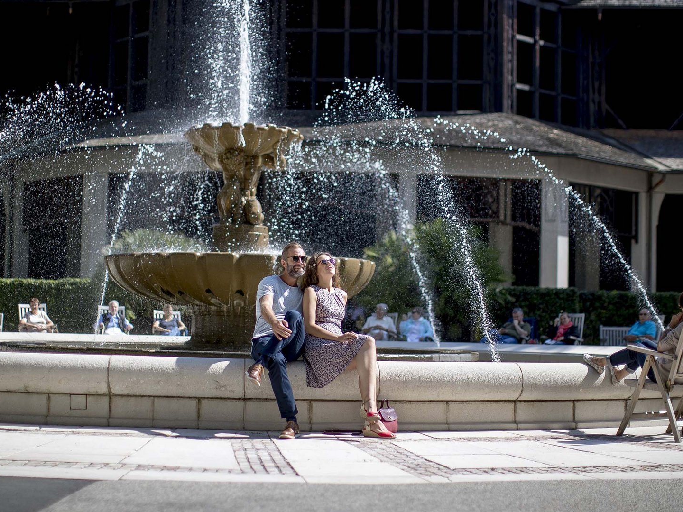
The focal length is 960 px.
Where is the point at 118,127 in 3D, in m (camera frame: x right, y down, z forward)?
(-5.55, -3.21, 23.63)

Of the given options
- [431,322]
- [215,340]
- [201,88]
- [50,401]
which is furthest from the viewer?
[201,88]

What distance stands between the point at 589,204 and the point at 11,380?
65.0 feet

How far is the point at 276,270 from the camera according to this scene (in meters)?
8.29

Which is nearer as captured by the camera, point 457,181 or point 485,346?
point 485,346

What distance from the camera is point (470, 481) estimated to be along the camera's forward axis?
15.9 ft

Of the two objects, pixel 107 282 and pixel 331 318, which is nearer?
pixel 331 318

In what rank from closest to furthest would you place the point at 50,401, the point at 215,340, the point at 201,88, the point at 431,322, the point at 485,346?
the point at 50,401 → the point at 215,340 → the point at 485,346 → the point at 431,322 → the point at 201,88

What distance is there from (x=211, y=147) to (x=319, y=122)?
1347cm

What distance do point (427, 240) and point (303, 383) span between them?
1268cm

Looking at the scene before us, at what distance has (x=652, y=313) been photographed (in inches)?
574

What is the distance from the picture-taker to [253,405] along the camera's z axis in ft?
22.0

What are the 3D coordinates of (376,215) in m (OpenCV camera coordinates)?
(0.86, -0.99, 23.62)

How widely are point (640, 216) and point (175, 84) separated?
41.6ft

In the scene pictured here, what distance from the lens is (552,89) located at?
2552 cm

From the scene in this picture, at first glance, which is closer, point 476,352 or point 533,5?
point 476,352

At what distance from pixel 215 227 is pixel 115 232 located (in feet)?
45.3

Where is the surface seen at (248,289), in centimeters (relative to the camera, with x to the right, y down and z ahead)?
(-83, 30, 852)

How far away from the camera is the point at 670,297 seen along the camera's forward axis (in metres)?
21.9

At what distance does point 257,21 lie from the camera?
24.1 metres

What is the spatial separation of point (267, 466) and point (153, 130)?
60.5ft

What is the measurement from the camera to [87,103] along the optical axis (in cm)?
2646

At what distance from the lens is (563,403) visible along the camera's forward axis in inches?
285
